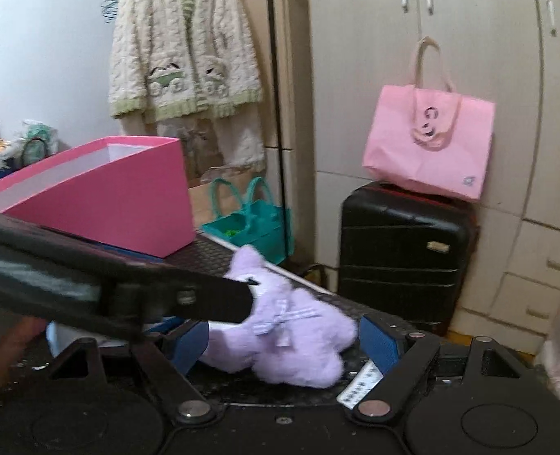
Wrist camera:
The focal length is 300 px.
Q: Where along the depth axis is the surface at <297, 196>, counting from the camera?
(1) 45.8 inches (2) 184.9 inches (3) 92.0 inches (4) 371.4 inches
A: (1)
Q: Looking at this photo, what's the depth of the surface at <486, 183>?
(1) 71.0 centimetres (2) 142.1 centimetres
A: (1)
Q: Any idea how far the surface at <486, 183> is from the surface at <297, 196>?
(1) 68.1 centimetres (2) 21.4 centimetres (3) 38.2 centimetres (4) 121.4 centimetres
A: (1)
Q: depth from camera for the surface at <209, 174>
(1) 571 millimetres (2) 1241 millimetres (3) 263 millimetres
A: (2)
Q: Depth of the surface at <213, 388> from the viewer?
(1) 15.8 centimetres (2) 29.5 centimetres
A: (1)
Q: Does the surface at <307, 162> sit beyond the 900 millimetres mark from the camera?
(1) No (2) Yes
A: (2)
